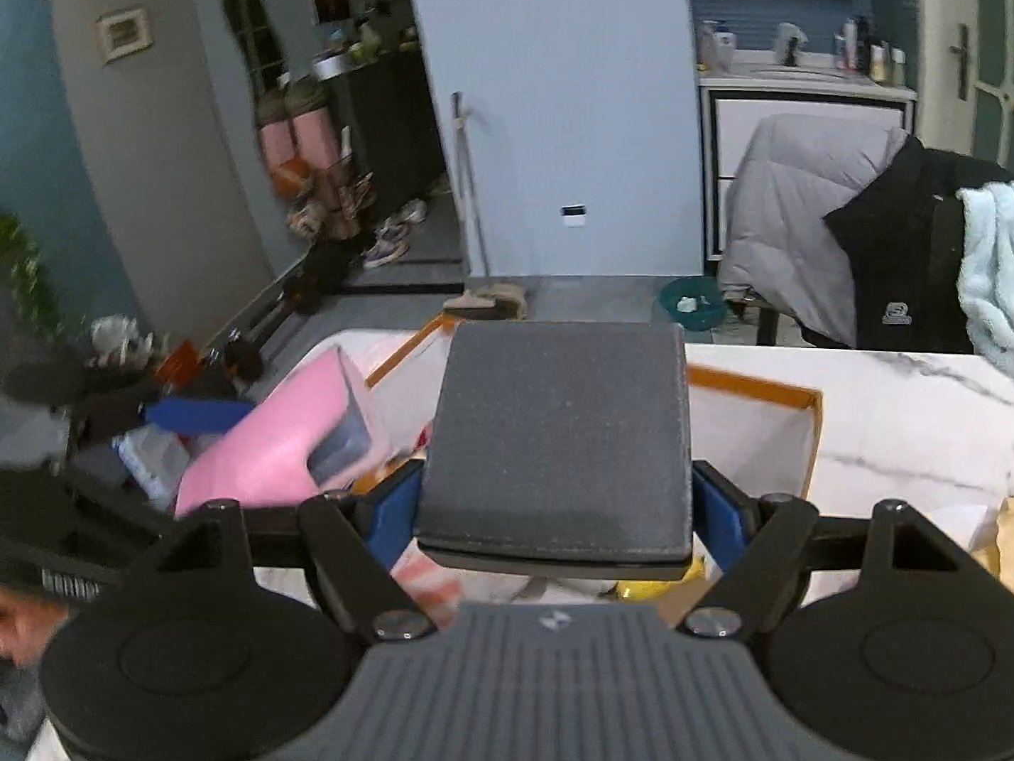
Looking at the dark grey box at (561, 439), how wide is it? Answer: It measures about 6.4 centimeters.
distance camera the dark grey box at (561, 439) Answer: 12.6 centimeters or so.
